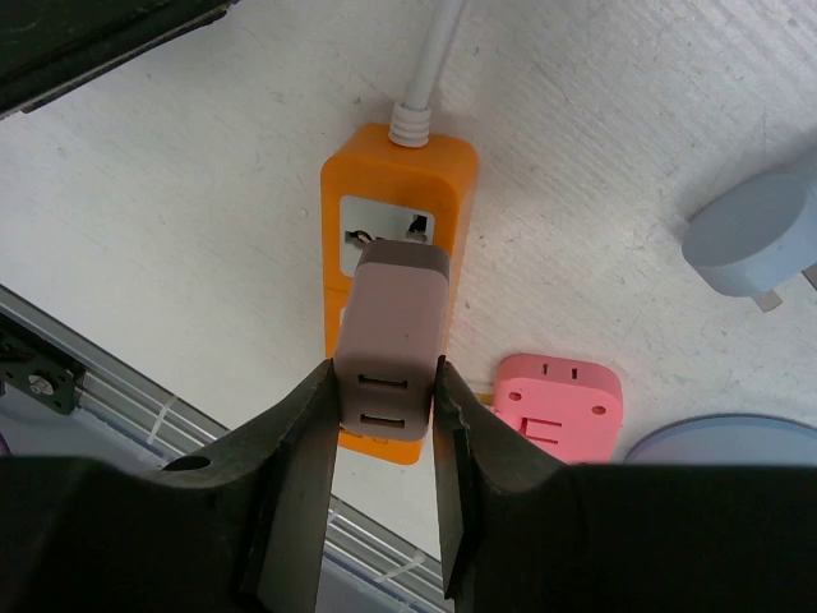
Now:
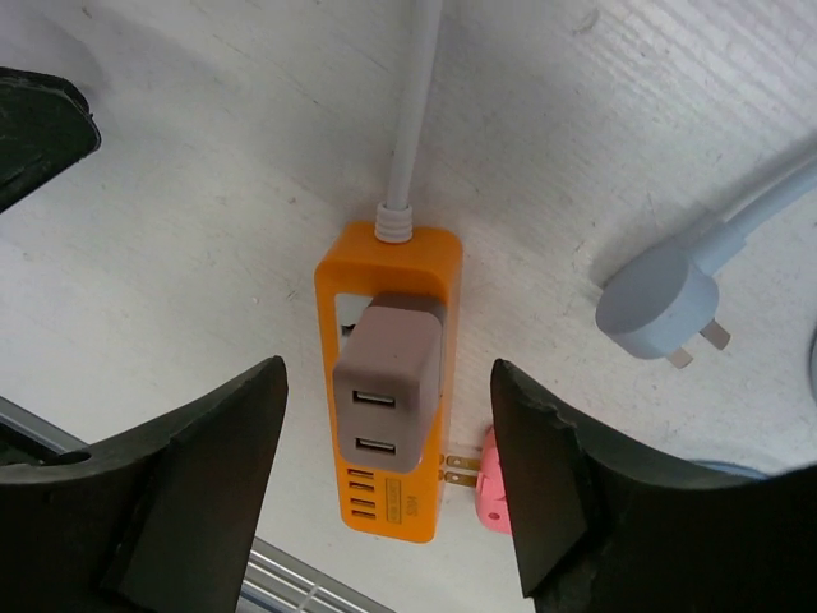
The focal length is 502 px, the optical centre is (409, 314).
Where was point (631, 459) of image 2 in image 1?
on the gripper
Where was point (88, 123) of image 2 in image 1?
moved
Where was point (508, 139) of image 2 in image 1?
[613, 39]
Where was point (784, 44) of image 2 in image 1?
out of view
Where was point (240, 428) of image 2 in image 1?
on the gripper
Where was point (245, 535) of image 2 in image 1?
on the gripper
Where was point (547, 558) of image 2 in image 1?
on the gripper
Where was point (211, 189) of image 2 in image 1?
[267, 83]
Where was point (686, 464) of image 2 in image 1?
on the gripper
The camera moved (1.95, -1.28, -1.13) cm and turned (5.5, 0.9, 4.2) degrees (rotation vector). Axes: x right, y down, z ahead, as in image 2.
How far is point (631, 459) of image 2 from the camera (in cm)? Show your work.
Same point in image 1: it moves with the camera, so can't triangulate
Estimated depth ≈ 7.7 cm
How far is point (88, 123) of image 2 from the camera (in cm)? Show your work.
Same point in image 1: it moved, so can't triangulate
Estimated depth ≈ 11.2 cm
